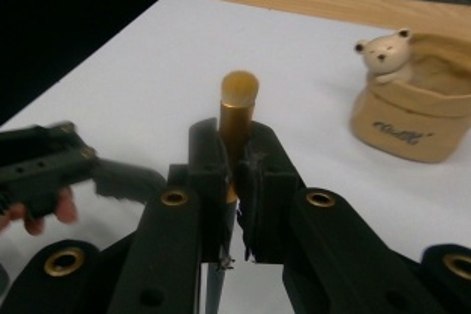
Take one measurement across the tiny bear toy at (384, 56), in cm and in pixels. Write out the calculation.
Physical span: about 3.1 cm
Edges: (383, 36), (386, 81)
Span in pixels = sqrt((386 - 383)^2 + (81 - 36)^2) = 45 px
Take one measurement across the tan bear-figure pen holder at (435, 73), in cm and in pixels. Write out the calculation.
Physical span: about 9.6 cm
Edges: (412, 159), (434, 35)
Span in pixels = sqrt((434 - 412)^2 + (159 - 35)^2) = 126 px
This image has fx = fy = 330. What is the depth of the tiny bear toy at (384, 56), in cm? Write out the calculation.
Depth = focal length * physical span / span in pixels = 330 * 3.1 / 45 = 22.7 cm
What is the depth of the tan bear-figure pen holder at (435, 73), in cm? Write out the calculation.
Depth = focal length * physical span / span in pixels = 330 * 9.6 / 126 = 25.1 cm
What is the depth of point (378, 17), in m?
0.42
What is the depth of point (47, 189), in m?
0.16
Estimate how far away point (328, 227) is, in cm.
6.2
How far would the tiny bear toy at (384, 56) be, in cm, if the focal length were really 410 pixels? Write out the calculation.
Depth = focal length * physical span / span in pixels = 410 * 3.1 / 45 = 28.2 cm
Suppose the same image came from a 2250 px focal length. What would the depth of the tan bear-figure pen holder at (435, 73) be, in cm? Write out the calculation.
Depth = focal length * physical span / span in pixels = 2250 * 9.6 / 126 = 171.4 cm
